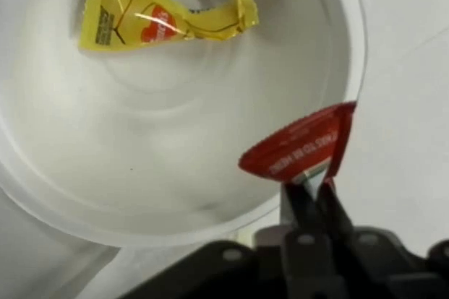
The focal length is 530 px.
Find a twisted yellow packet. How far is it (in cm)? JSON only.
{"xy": [162, 22], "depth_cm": 21.9}
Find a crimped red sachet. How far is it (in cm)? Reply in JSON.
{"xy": [293, 152], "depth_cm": 15.8}
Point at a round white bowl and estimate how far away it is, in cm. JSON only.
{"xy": [142, 121], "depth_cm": 26.1}
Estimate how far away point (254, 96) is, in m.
0.260
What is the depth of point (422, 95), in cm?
29.5
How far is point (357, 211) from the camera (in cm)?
33.2
